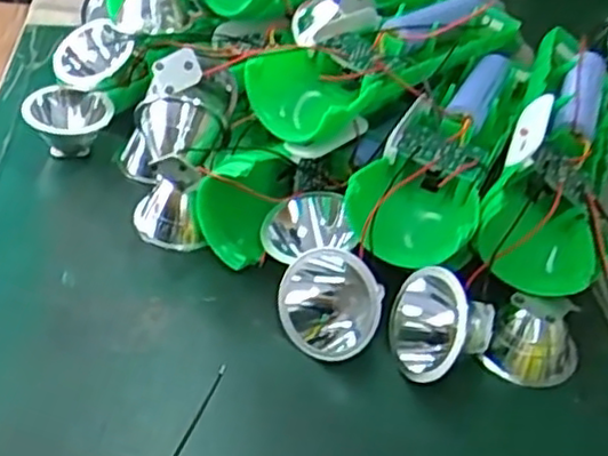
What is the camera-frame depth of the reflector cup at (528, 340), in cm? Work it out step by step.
Edges: (477, 356), (578, 356)
True size across the view ≈ 4.0 cm
Size in the image = 578 − 477 = 101 px
Focal length ≈ 790 px
Distance = focal length × true size / size in the image = 790 × 4.0 / 101 = 31.3 cm
